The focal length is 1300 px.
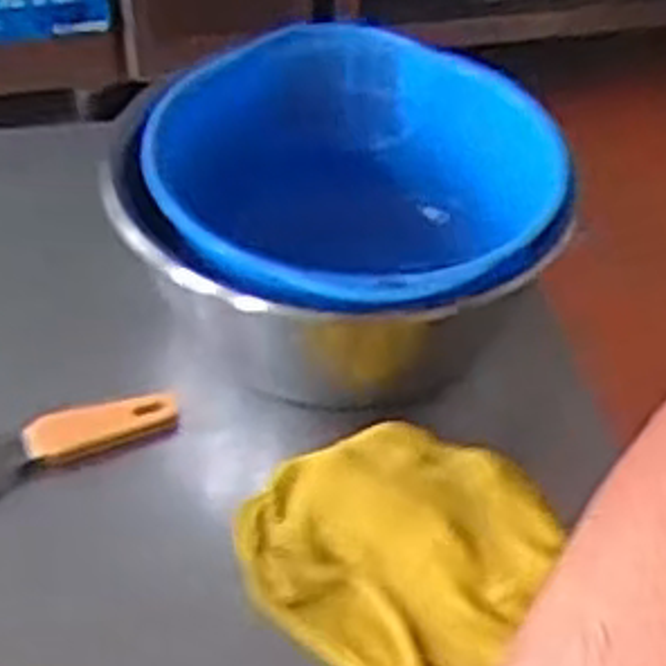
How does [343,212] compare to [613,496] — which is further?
[343,212]

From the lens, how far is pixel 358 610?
2.146 ft

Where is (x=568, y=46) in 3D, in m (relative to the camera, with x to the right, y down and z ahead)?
(0.459, -0.561, 2.510)

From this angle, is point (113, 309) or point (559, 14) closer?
point (113, 309)

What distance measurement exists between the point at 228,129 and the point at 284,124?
0.04 metres

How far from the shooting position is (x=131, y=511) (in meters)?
0.77

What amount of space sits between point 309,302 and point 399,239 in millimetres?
174

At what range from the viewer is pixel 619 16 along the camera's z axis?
8.301ft

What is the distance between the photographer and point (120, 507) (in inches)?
30.22

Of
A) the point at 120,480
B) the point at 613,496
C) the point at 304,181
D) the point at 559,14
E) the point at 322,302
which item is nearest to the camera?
the point at 613,496

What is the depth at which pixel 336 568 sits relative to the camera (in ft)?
2.18

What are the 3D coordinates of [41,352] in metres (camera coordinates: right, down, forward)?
(-0.186, 0.012, 0.850)

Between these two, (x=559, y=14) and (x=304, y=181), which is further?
(x=559, y=14)

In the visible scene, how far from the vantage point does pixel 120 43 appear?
2445 mm

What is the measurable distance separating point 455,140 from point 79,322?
272 mm

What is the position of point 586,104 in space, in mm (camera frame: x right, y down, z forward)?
(527, -476, 2670)

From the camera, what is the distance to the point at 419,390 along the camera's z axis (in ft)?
2.62

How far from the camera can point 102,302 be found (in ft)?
2.82

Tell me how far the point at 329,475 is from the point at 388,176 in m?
0.25

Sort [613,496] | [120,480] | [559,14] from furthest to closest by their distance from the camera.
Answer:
1. [559,14]
2. [120,480]
3. [613,496]

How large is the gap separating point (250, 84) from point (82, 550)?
0.31m

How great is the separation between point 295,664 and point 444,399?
218mm

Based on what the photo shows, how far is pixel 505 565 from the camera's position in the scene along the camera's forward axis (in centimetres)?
63.6
